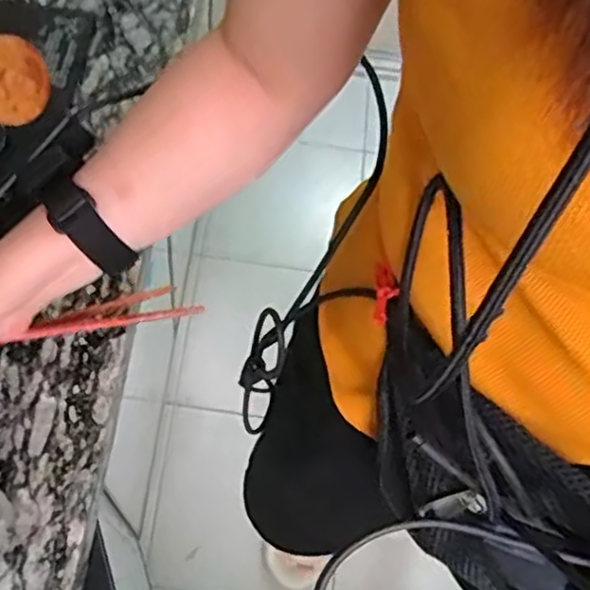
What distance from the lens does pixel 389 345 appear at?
38.9 centimetres

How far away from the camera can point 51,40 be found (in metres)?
0.610

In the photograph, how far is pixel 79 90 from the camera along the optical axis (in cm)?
59.9

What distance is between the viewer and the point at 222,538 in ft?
3.926

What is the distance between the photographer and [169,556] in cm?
116.5

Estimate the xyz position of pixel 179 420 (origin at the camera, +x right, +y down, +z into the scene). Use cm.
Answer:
(-22.6, 24.3, 127.4)

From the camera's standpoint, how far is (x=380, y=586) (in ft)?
3.870

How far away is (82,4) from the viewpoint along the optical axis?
64.7 cm

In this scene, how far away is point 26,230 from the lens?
379 millimetres

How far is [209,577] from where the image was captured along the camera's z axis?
3.801 feet
